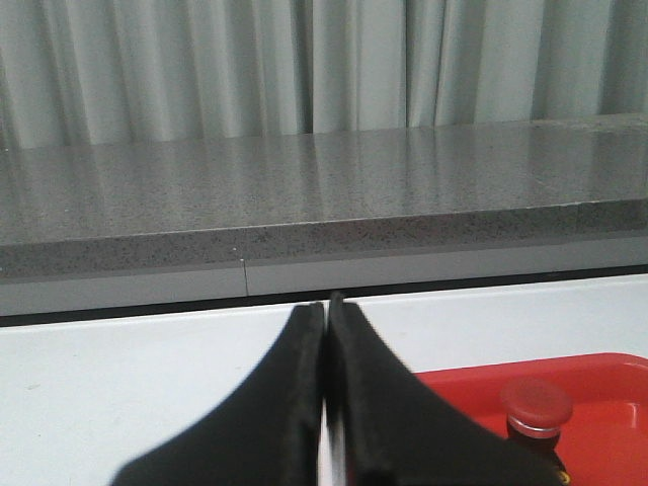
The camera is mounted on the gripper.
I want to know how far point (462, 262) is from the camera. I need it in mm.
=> Roughly 587 millimetres from the viewpoint.
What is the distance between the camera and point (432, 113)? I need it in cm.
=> It's 107.6 centimetres away.
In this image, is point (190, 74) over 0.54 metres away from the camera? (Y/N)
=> Y.
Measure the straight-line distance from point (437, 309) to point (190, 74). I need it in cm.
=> approx 75.6 centimetres
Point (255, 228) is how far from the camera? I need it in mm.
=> Maybe 542 millimetres.
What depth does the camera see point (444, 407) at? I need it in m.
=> Around 0.074 metres.
